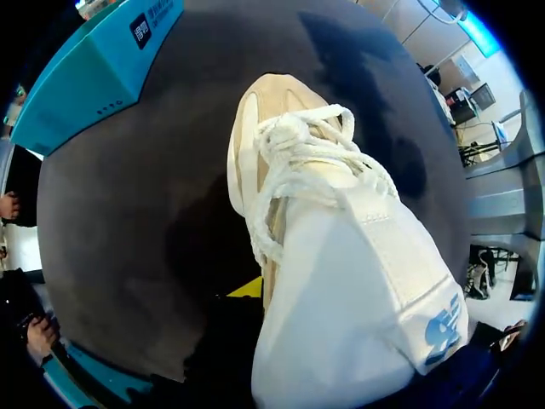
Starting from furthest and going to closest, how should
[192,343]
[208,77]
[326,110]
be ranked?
[208,77], [192,343], [326,110]

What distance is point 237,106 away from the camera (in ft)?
0.58

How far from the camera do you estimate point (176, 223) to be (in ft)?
0.52

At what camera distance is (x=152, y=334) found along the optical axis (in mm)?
141

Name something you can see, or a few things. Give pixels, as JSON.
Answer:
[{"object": "white tongue", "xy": [358, 299]}]

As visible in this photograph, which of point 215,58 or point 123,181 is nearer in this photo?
point 123,181

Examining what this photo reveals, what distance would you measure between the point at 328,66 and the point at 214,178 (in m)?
0.23

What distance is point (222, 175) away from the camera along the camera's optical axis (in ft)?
0.55

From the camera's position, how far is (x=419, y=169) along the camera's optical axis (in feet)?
0.67

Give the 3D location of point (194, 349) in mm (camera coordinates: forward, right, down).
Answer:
(146, -88, 163)

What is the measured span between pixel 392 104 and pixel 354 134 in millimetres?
126

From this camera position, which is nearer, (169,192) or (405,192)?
(169,192)

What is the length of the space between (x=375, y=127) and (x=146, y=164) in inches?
11.25

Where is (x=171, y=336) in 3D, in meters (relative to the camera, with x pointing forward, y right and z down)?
(0.145, -0.115, 0.148)

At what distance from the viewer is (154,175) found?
159mm

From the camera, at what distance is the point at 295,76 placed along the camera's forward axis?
0.620ft

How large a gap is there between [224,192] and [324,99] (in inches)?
6.61

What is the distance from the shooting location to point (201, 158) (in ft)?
0.55
